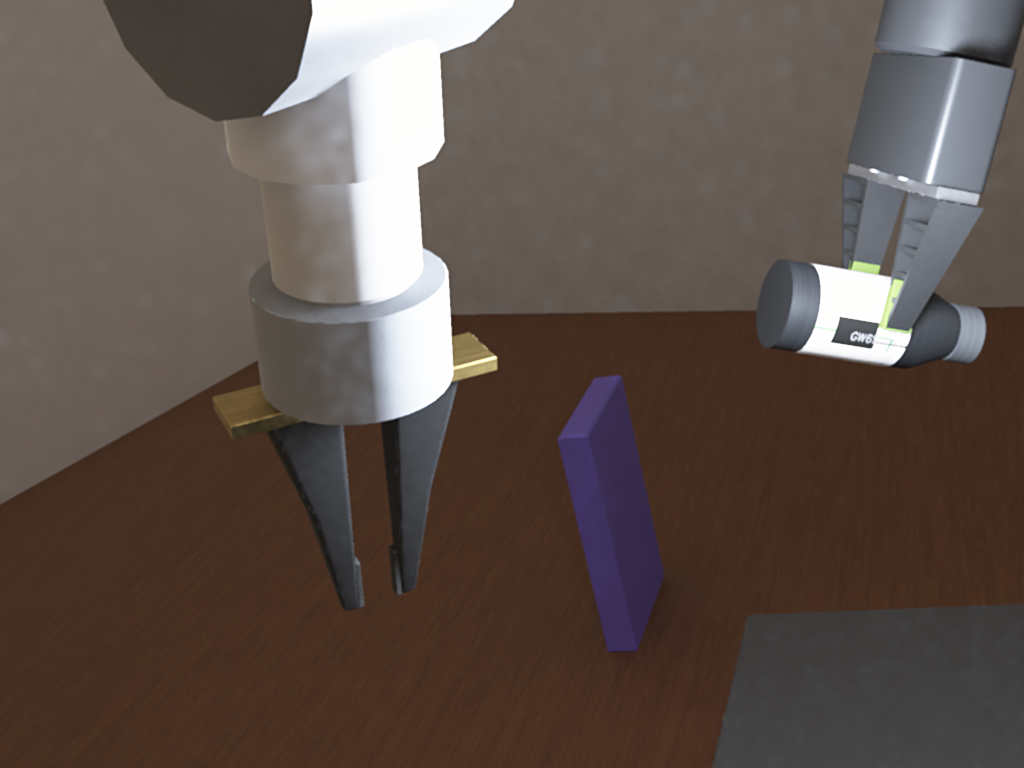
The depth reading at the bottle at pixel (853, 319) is 0.64 metres.
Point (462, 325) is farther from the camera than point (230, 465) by 0.70 metres.
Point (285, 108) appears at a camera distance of 0.40 metres.
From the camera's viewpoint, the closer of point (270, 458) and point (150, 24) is point (150, 24).
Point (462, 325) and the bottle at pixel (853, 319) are 3.51 metres apart.
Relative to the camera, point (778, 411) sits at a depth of 2.95 metres.
